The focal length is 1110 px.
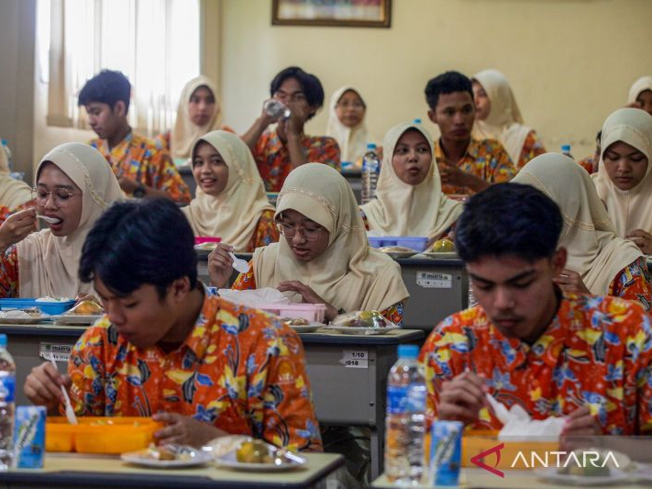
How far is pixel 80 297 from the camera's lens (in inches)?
141

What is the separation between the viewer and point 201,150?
16.9 feet

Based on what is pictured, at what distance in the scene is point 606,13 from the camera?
10.0 metres

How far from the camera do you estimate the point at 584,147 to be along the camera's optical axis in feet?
32.8

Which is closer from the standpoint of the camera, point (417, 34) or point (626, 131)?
point (626, 131)

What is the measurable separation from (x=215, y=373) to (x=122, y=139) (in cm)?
406

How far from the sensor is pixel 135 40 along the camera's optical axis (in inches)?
336

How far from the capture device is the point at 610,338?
2.01 meters

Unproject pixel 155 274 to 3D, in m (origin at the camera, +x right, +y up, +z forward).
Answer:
(-0.32, -0.06, 2.05)

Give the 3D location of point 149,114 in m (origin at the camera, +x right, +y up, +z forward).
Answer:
(-1.42, 1.05, 8.92)

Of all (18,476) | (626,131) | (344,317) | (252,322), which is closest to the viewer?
(18,476)

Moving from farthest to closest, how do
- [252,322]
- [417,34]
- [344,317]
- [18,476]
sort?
[417,34] > [344,317] > [252,322] > [18,476]

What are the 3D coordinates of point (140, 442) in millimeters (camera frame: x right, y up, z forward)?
(-319, -341, 1905)

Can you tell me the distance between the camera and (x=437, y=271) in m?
4.30

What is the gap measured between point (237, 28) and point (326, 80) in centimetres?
99

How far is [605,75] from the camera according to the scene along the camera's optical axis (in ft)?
32.8

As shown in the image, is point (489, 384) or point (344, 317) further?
point (344, 317)

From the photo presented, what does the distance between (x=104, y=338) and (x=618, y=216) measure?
10.7 ft

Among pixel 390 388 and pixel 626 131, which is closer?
pixel 390 388

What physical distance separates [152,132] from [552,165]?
5.82 m

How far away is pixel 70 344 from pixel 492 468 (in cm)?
176

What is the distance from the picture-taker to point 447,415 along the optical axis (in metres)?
1.91

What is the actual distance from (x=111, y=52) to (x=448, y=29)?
11.2 feet
